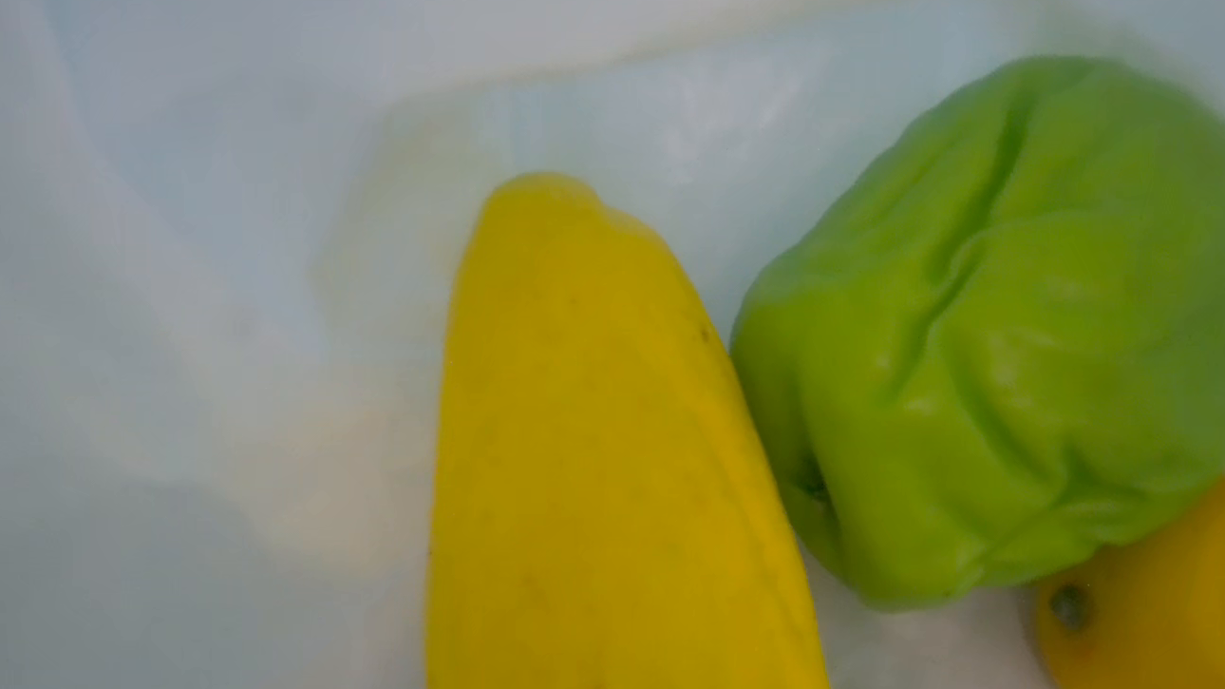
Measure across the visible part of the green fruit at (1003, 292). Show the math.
Actual span ~ 5.9 cm
Opposite edges: (931, 111), (1104, 544)
Apparent span = sqrt((1104 - 931)**2 + (544 - 111)**2) = 466 px
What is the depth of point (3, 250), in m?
0.14
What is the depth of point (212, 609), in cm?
11.5
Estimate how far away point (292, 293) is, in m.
0.14
